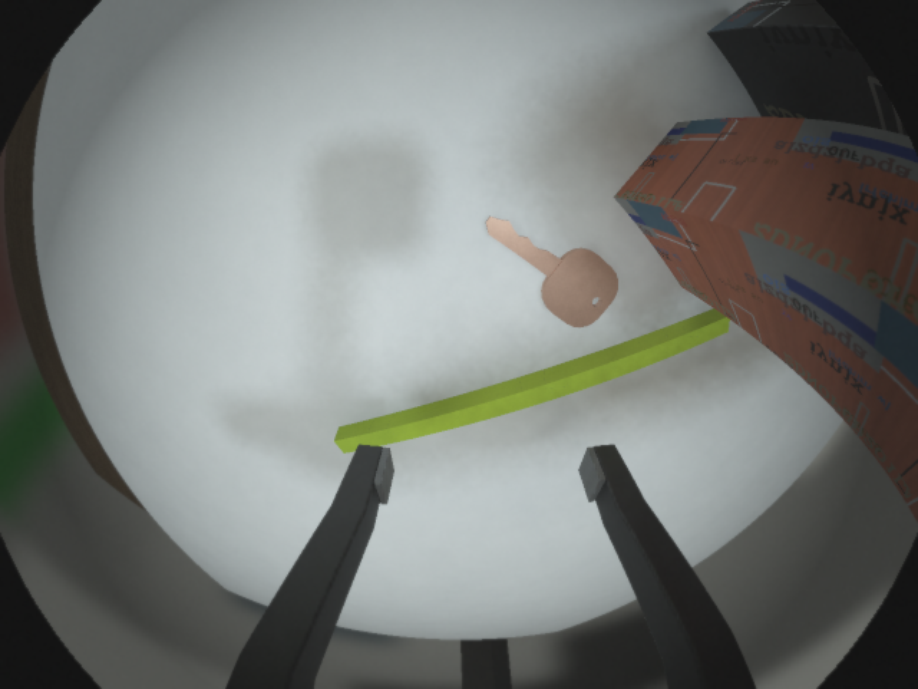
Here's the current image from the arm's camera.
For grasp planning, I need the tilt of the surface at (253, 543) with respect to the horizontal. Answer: Approx. 0 deg
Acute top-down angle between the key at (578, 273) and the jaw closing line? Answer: Approx. 33 deg
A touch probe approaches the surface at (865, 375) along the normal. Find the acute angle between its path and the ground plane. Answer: Approx. 0 deg
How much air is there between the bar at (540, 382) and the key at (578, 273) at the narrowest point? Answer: Approx. 1.5cm
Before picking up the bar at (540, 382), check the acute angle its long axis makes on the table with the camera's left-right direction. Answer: Approx. 19 deg
